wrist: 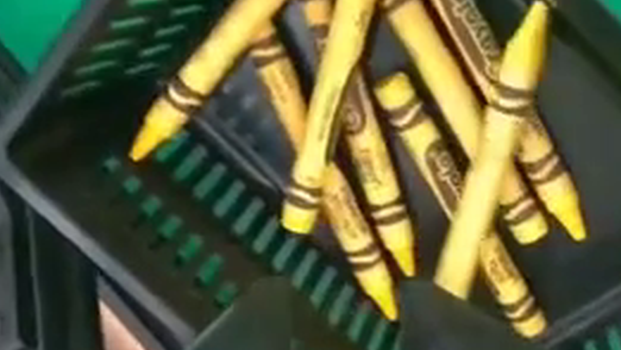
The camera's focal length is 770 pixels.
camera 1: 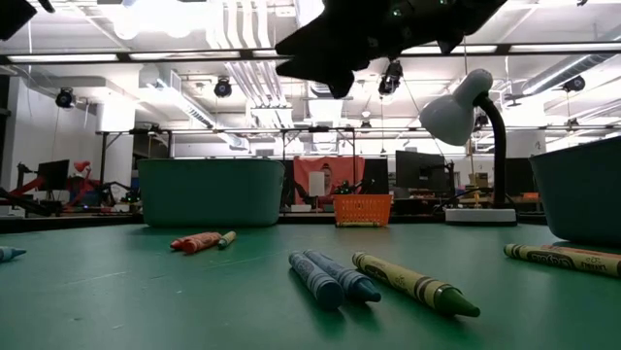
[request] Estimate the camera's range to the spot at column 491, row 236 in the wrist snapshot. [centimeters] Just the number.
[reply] 19.3
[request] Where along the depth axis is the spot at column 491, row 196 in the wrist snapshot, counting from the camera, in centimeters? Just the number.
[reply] 17.7
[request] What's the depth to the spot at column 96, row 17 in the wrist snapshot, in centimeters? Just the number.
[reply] 14.5
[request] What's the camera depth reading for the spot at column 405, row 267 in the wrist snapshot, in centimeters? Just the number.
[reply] 20.2
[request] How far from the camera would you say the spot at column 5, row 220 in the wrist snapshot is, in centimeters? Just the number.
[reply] 19.0
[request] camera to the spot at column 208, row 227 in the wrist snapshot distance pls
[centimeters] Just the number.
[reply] 19.3
